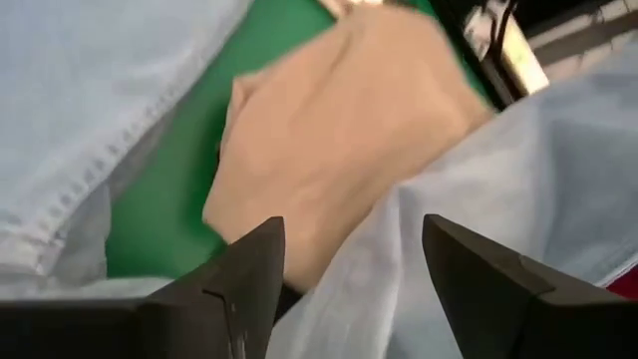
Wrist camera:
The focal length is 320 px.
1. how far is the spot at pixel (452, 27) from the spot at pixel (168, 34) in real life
15.5 in
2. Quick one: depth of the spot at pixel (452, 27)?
18.1 in
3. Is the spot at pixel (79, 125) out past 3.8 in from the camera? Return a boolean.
true
